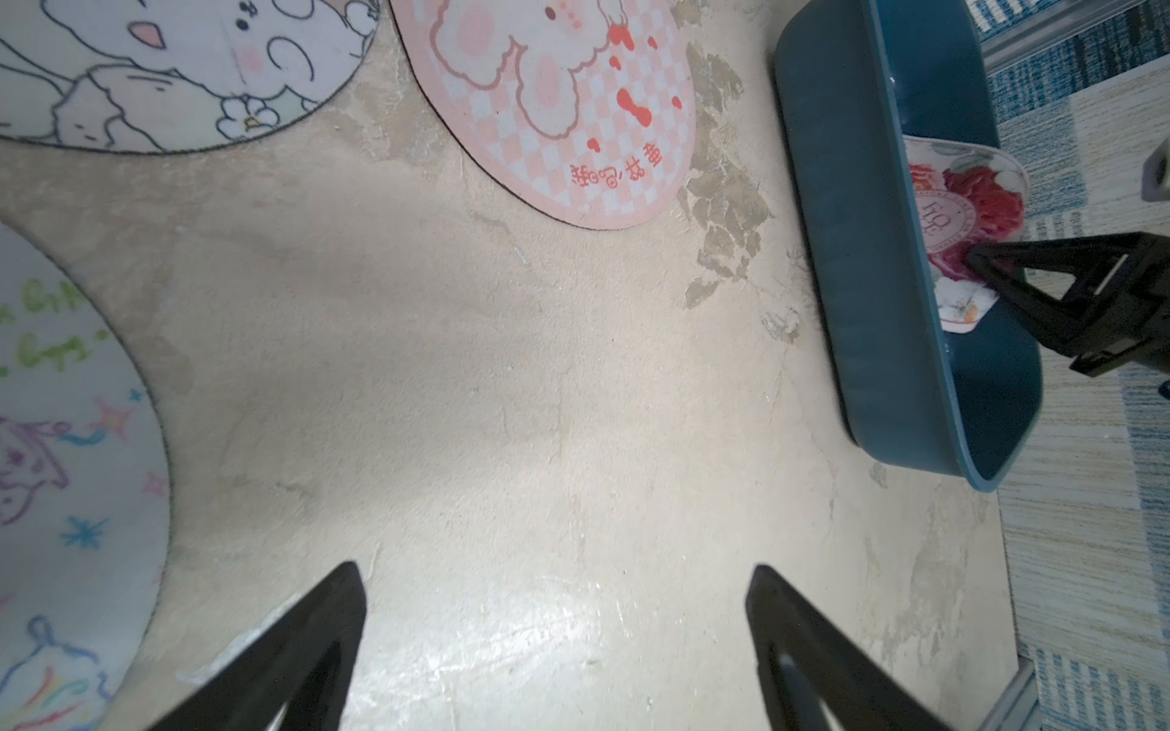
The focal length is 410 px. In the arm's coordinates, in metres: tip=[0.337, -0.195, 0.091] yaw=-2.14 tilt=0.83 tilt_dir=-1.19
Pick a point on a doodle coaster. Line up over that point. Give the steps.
Doodle coaster: at (558, 87)
Where the gripper would land: (466, 528)
Error right in the picture: about 0.033 m
Error up in the picture: about 0.185 m
Picture right, in the arm's axes = (cos(yaw), sin(yaw)) = (cos(-2.14), sin(-2.14)) = (-0.539, -0.842)
Picture up, in the arm's axes = (-sin(yaw), cos(yaw)) = (0.842, -0.539)
Move = error right * picture right + error up * picture up = 0.033 * (-0.539, -0.842) + 0.185 * (0.842, -0.539) = (0.138, -0.128) m
New position = tip + move = (0.337, -0.195) + (0.138, -0.128) = (0.475, -0.323) m
Length of the move = sqrt(0.138^2 + (-0.128)^2) = 0.188 m
Lined up already (within 0.02 m)? 0.188 >= 0.02, so no
